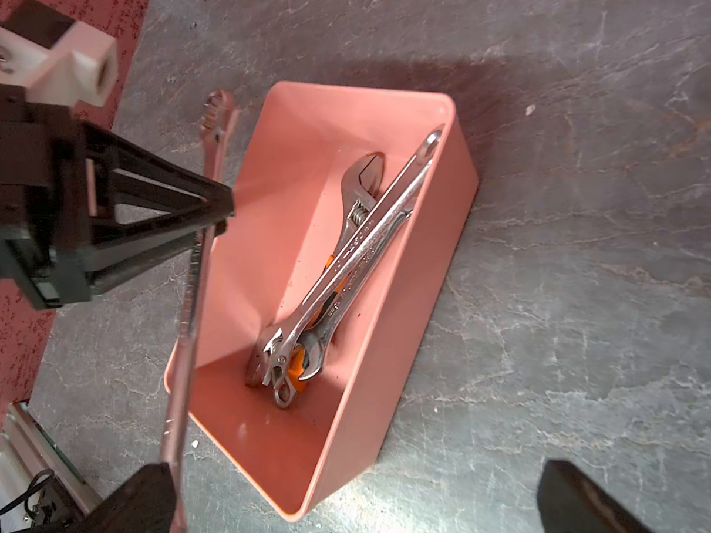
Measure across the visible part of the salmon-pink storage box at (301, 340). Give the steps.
Physical size: about 23.4 cm
Edge pixels: (251, 482), (390, 90)
Size in pixels = sqrt((390 - 251)^2 + (482 - 90)^2) = 416 px
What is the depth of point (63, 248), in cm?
17.1
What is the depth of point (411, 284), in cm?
23.4
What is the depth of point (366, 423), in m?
0.240
